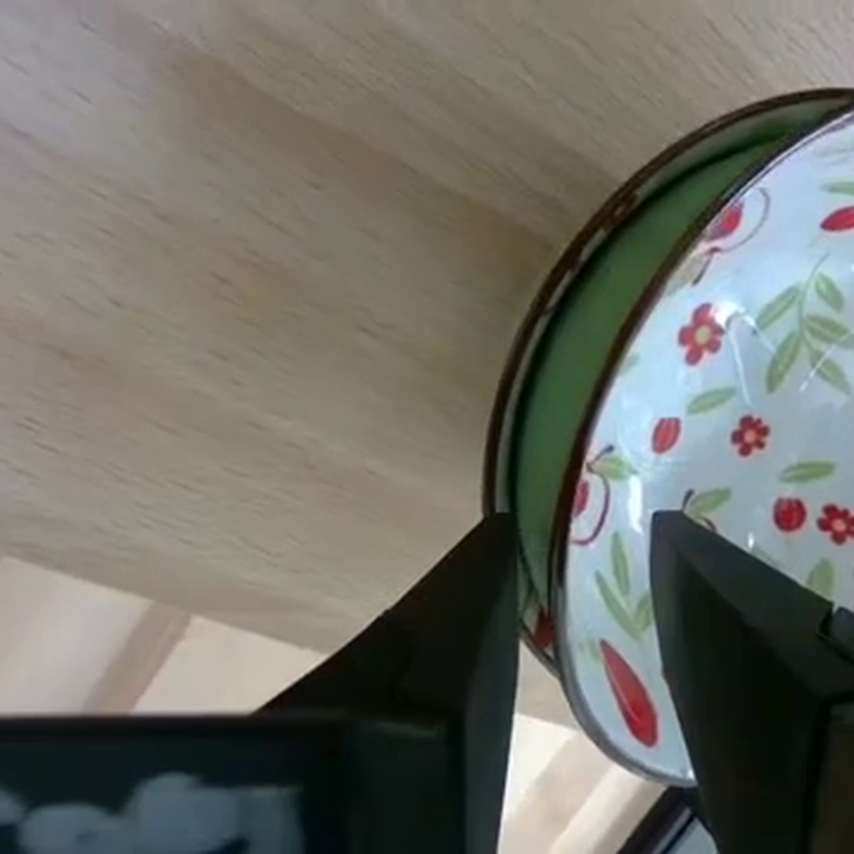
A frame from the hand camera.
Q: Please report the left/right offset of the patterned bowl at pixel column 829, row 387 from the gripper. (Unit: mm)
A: Right by 57 mm.
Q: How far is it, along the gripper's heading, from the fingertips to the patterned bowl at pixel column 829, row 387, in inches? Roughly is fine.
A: About 3 in.
